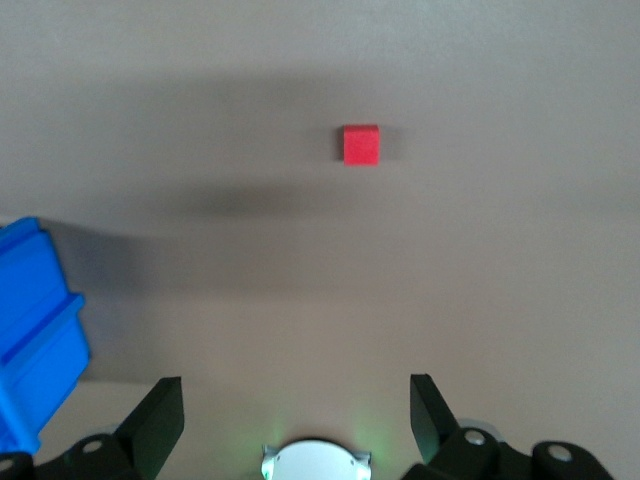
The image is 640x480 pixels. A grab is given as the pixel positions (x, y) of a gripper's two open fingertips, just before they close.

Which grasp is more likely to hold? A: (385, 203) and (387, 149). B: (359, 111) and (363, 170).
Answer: B

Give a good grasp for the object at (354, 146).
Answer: [[334, 142], [387, 141]]

